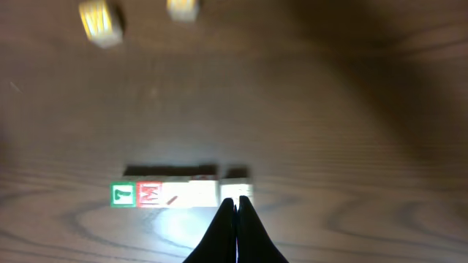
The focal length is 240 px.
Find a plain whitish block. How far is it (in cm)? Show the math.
Pixel: (203, 189)
Edges: (189, 193), (218, 193)
Span in pixels = 218 - 189 = 29 px
Real span ~ 3.3 cm
Distance = focal length * real span / span in pixels = 240 * 3.3 / 29 = 27.3 cm
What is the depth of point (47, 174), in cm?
29.9
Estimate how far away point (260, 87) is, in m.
0.297
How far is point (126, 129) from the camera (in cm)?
29.7
